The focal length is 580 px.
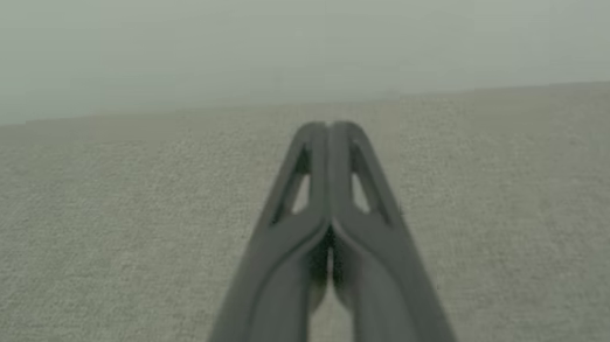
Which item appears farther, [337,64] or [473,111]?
[337,64]

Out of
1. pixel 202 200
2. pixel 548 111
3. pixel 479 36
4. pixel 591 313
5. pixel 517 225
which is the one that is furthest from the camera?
pixel 479 36

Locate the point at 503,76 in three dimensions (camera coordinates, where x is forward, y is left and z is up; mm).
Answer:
(630, -223, 107)

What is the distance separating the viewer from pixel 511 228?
0.298 metres

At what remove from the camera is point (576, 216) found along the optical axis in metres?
0.300

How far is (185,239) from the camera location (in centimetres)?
32.1

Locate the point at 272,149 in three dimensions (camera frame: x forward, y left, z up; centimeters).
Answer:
(39.7, 2.2, 1.5)

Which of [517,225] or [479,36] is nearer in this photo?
[517,225]

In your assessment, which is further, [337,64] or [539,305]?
[337,64]

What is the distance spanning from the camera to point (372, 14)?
1.979 feet

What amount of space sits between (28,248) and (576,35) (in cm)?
55.4

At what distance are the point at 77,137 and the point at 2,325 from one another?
0.203 metres

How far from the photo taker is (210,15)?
61.9 centimetres

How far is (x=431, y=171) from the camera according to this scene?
1.149 feet

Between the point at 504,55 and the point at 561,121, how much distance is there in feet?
0.817

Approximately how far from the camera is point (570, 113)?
40.2cm

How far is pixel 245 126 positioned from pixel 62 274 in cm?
17.3

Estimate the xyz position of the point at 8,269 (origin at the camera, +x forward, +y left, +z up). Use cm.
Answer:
(31.9, 15.9, -5.2)

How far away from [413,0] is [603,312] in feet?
1.378

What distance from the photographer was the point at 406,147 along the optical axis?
1.244ft

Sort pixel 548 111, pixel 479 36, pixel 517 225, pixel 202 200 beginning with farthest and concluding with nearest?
1. pixel 479 36
2. pixel 548 111
3. pixel 202 200
4. pixel 517 225

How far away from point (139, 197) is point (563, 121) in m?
0.287

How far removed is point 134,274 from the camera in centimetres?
30.2
